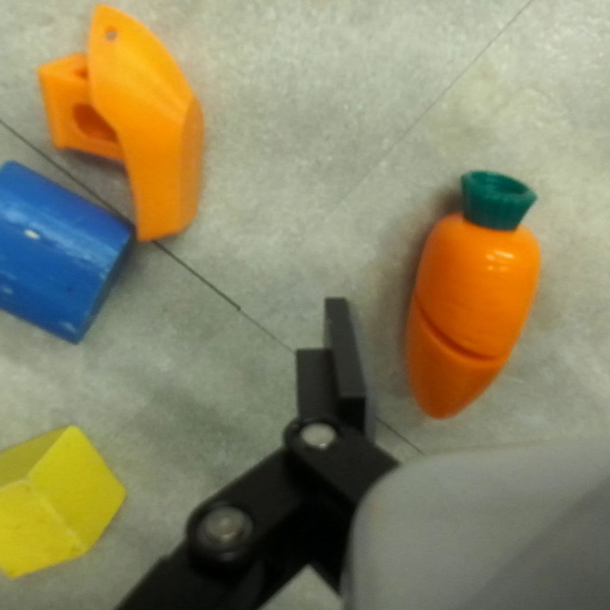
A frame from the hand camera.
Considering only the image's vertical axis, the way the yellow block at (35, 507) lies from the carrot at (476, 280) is down.
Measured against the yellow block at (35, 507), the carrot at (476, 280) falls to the right in the image.
